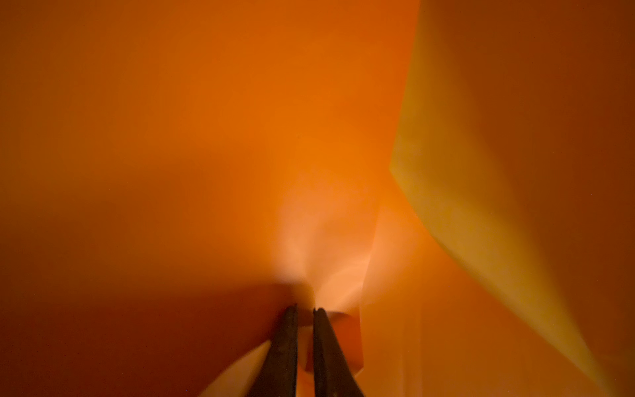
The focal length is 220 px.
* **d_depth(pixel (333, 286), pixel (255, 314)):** 2.3 centimetres
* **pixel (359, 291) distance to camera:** 11.2 centimetres
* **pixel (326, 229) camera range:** 9.8 centimetres
